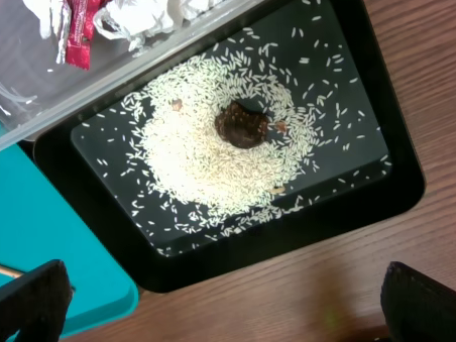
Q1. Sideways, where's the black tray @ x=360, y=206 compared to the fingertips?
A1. Right: 11.8 centimetres.

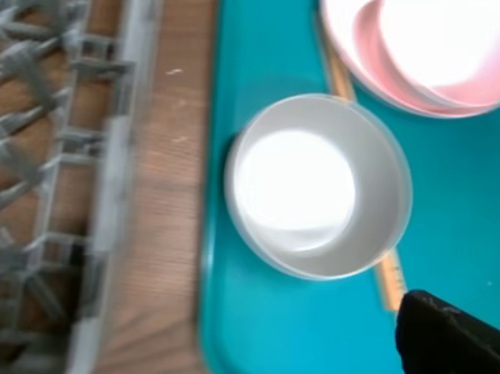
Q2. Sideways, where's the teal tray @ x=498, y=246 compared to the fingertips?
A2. Right: 23.7 centimetres.

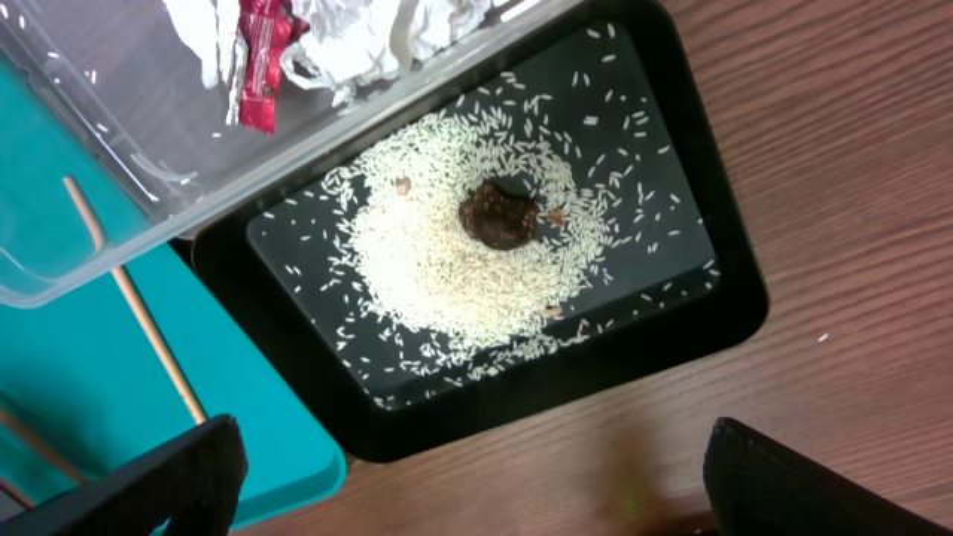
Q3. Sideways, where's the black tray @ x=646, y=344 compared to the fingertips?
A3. Right: 10.4 centimetres.

